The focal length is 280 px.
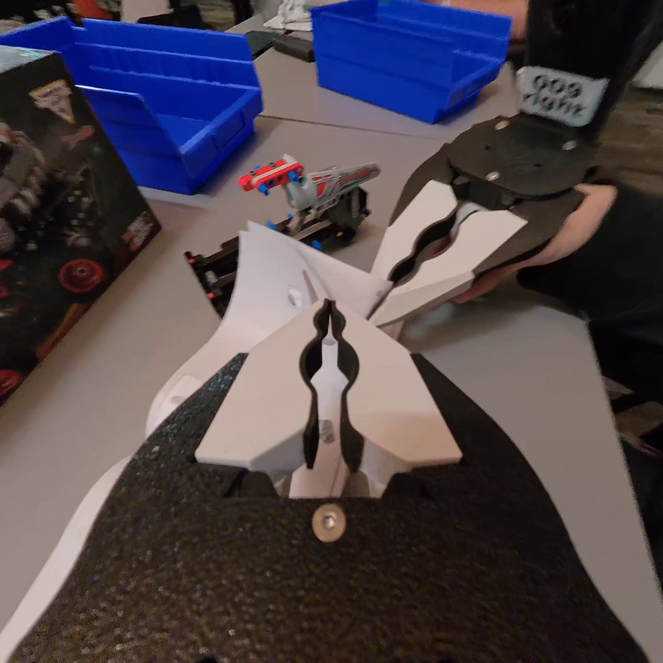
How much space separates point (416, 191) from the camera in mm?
176

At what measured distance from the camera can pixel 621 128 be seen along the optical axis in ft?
6.68

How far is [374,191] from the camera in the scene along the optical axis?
0.35m

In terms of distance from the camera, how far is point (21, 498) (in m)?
0.17

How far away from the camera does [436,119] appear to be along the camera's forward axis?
0.47m

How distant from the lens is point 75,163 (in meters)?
0.21

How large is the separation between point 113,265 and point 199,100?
332mm

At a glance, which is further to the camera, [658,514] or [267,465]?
[658,514]

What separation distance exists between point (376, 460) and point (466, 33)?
2.449 feet

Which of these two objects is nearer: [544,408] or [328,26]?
[544,408]

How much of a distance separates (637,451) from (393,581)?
1.213 ft

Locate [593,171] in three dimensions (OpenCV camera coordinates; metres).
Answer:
(0.145, -0.089, 0.154)

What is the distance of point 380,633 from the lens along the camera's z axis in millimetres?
38

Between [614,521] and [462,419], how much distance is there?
18.4 centimetres

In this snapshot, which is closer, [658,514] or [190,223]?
[658,514]

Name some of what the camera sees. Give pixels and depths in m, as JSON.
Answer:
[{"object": "white instruction booklet", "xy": [272, 279], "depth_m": 0.187}]

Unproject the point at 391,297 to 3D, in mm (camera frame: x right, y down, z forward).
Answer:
(33, -19, 155)

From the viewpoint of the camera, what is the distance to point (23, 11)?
49.69 inches
